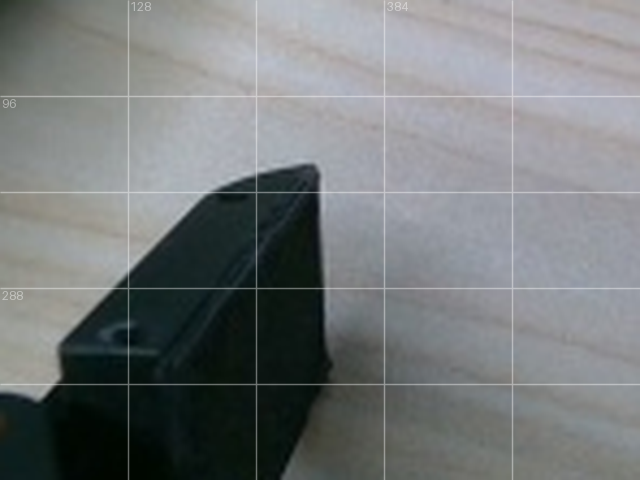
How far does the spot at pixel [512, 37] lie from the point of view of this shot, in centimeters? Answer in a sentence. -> It's about 12.3 cm away.
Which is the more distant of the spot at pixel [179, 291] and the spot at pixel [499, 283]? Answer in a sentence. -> The spot at pixel [499, 283] is more distant.
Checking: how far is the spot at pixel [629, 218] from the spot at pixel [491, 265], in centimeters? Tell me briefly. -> ~1.8 cm
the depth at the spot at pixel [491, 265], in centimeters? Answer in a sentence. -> The spot at pixel [491, 265] sits about 11.0 cm away.
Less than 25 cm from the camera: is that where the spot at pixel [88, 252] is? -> Yes
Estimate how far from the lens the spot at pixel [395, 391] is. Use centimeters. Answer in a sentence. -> The camera is 10.6 cm from the spot at pixel [395, 391].
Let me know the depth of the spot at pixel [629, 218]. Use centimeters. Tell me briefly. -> Around 10.9 cm.
